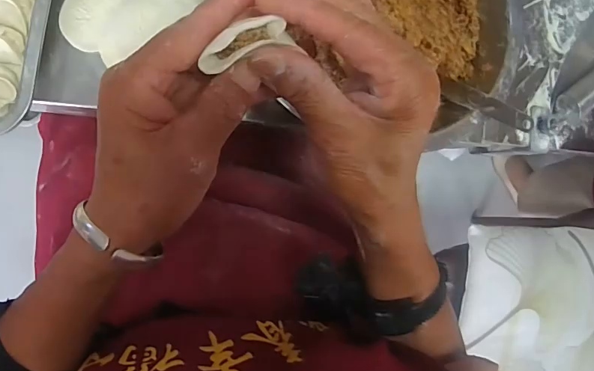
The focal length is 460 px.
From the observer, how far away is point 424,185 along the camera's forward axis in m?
1.28

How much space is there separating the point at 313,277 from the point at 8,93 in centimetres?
28.8

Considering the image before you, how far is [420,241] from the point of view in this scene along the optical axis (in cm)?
27.1

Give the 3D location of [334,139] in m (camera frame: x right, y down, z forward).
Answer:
(0.017, -0.021, 0.215)

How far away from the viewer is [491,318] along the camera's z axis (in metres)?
0.60

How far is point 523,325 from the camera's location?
1.997ft

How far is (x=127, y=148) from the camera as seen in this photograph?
19.2 cm

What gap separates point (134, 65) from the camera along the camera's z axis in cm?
18.9

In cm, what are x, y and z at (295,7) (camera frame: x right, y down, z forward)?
(0.1, -7.8, 19.4)

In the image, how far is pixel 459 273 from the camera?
2.249ft

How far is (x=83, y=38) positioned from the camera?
1.163 feet

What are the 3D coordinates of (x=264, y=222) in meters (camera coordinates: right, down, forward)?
(-0.028, 0.032, 0.401)

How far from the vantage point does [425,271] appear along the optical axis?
28.8 centimetres
